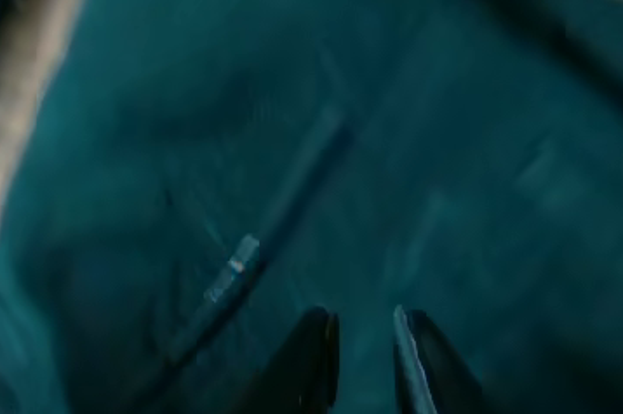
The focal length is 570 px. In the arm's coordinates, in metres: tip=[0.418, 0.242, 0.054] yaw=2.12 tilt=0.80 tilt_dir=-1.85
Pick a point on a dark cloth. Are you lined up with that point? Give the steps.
Dark cloth: at (354, 91)
Spot straight below the gripper: (512, 286)
Gap right in the picture ≈ -0.050 m
Gap up in the picture ≈ 0.058 m
Picture right, in the arm's axes = (cos(yaw), sin(yaw)) = (cos(2.12), sin(2.12)) = (-0.522, 0.853)
Picture up, in the arm's axes = (-sin(yaw), cos(yaw)) = (-0.853, -0.522)
Move = gap right × picture right + gap up × picture up = -0.050 × (-0.522, 0.853) + 0.058 × (-0.853, -0.522) = (-0.023, -0.073) m
Goal = tip + move = (0.418, 0.242) + (-0.023, -0.073) = (0.395, 0.169) m
Distance to move = √((-0.023)² + (-0.073)²) = 0.077 m
Lined up (within 0.02 m)? 0.077 ≥ 0.02, so no
